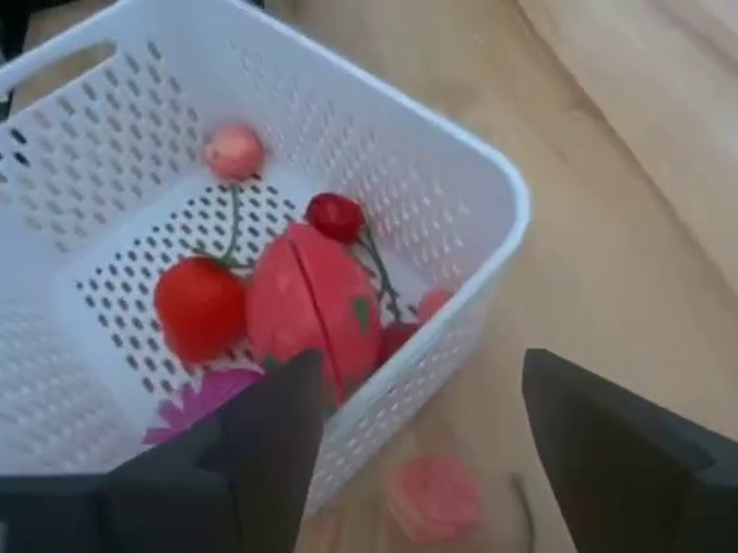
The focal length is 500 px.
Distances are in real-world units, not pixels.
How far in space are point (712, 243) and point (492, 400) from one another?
0.376 ft

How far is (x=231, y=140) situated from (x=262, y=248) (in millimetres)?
60

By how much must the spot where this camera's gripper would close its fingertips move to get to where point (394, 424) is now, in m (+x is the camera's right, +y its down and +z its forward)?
(-0.005, 0.031, 0.060)

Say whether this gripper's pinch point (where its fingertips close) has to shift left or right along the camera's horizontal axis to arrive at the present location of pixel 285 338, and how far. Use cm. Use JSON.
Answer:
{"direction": "left", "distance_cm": 4.0}

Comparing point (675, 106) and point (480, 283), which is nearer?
point (480, 283)

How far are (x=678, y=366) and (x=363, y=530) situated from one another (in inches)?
5.01

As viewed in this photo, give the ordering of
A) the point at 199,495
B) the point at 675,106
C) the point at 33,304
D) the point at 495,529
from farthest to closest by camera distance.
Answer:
1. the point at 675,106
2. the point at 33,304
3. the point at 495,529
4. the point at 199,495

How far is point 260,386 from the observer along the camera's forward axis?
0.085m

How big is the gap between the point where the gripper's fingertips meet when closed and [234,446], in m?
0.054

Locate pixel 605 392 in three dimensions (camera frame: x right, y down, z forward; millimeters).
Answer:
(39, 19, 81)

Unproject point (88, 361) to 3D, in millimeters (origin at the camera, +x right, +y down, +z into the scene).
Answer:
(-116, 35, 209)

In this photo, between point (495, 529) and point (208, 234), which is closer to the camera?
point (495, 529)

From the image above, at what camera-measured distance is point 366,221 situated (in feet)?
0.710

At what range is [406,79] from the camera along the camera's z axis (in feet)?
0.923

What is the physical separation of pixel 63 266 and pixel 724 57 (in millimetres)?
346

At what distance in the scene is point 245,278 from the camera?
217 mm

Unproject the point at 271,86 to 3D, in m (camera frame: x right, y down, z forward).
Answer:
(-0.041, -0.080, 0.213)

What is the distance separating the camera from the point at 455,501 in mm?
157

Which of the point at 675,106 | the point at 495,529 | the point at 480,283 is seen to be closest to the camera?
the point at 480,283

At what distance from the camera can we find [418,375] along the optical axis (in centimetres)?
15.0

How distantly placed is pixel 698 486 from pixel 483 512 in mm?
122

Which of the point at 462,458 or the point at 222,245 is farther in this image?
the point at 222,245

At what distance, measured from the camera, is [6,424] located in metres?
0.142

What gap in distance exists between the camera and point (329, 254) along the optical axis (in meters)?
0.170

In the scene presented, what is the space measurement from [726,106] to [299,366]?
0.838 feet

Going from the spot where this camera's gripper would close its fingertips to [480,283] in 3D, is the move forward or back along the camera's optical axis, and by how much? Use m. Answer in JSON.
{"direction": "forward", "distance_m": 0.019}

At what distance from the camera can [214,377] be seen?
0.184m
